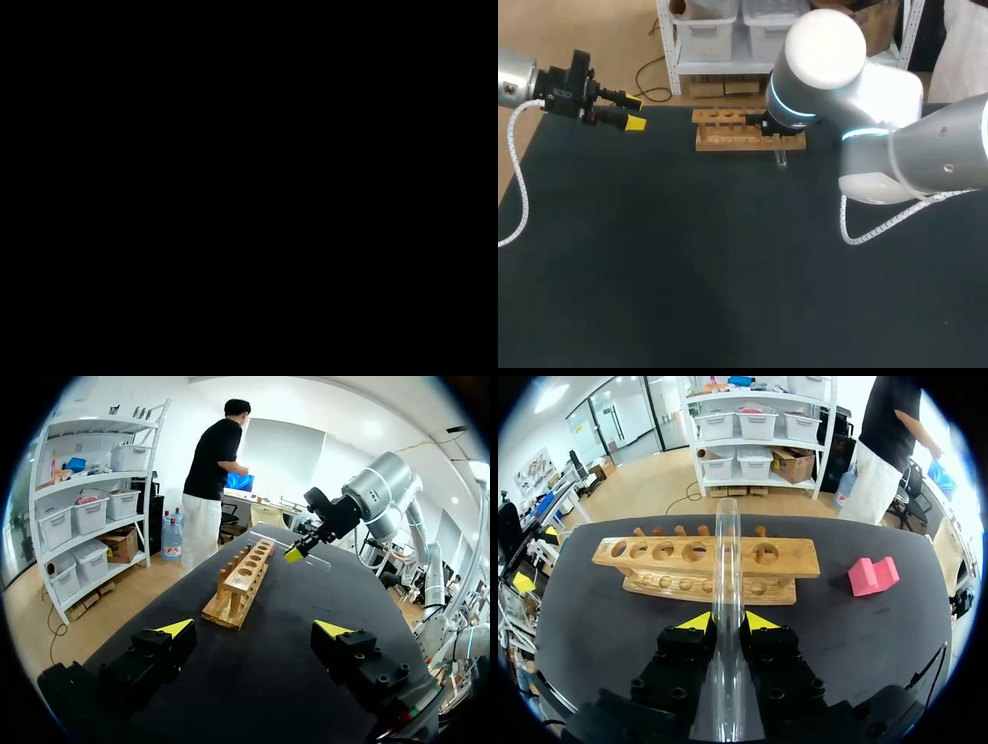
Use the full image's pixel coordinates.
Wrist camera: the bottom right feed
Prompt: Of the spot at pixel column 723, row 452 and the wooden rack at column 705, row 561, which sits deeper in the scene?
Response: the spot at pixel column 723, row 452

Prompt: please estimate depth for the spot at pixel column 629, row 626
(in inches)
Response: 6.9 inches

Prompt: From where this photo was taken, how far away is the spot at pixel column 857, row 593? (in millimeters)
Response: 173 millimeters

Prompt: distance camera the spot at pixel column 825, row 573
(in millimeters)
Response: 204 millimeters

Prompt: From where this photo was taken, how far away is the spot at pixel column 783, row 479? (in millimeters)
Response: 1363 millimeters

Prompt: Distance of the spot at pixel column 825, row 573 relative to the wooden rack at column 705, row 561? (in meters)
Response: 0.173 meters

